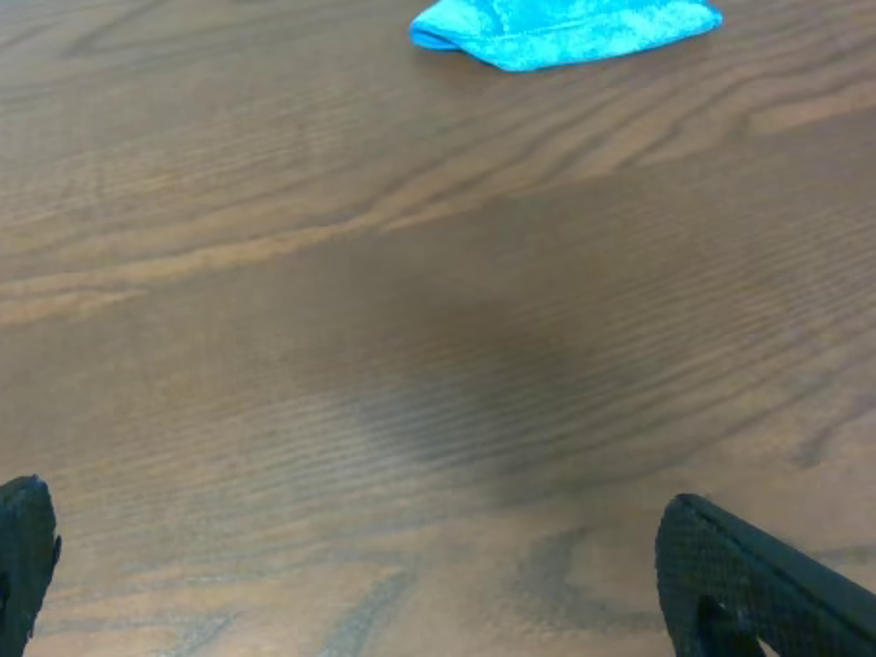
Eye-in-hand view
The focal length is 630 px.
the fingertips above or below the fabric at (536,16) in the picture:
below
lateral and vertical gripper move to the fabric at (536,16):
118 mm right, then 77 mm up
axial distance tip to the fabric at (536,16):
379 mm
